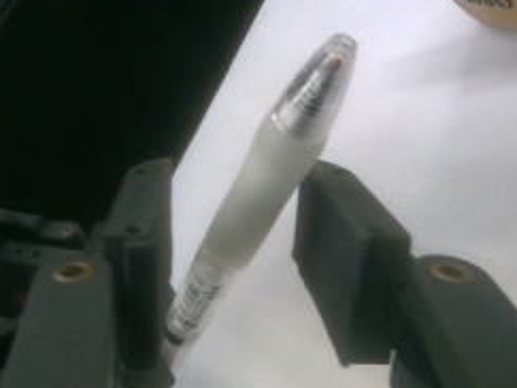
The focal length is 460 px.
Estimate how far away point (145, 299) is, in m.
0.074
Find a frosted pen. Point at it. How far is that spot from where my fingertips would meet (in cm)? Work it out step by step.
Where the fingertips would meet: at (229, 191), depth: about 11.2 cm
Frosted pen: at (292, 133), depth: about 7.8 cm
Forward = object depth - fingertip depth = 7.8 - 11.2 = -3.4 cm
Right of the fingertips: about 0.8 cm
Down from the fingertips: about -1.2 cm
Distance = sqrt(forward^2 + right^2 + down^2) = sqrt((-3.4)^2 + 0.8^2 + (-1.2)^2) = 3.7 cm
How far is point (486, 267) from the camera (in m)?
0.165
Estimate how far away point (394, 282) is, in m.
0.071
